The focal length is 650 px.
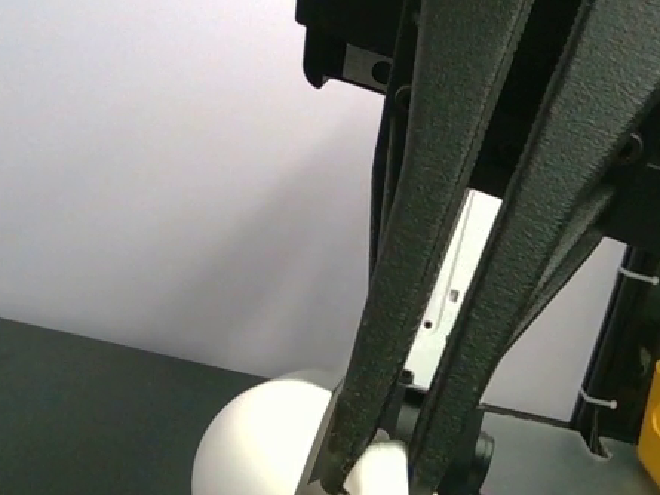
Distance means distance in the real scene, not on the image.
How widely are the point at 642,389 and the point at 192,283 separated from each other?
1.816 feet

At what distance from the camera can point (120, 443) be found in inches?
22.61

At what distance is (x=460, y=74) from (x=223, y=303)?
27.80 inches

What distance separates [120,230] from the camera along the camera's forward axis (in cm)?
76.0

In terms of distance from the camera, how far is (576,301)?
763 mm

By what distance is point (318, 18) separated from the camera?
14.3cm

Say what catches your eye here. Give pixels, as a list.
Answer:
- white charging case (243, 477)

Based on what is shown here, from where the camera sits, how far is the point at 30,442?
1.812 ft

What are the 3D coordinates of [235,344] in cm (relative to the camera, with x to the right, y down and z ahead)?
(-11.2, 11.5, 77.9)

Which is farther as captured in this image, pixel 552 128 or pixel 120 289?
pixel 120 289

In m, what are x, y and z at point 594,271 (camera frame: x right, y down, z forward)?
(0.316, 0.029, 0.754)

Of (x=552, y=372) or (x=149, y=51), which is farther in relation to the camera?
(x=552, y=372)

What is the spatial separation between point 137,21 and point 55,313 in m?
0.353

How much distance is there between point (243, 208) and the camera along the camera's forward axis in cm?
74.4

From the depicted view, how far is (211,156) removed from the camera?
73.4 centimetres

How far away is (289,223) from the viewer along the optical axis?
74.5cm

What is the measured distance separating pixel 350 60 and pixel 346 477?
102 millimetres

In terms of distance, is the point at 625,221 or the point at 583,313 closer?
the point at 625,221
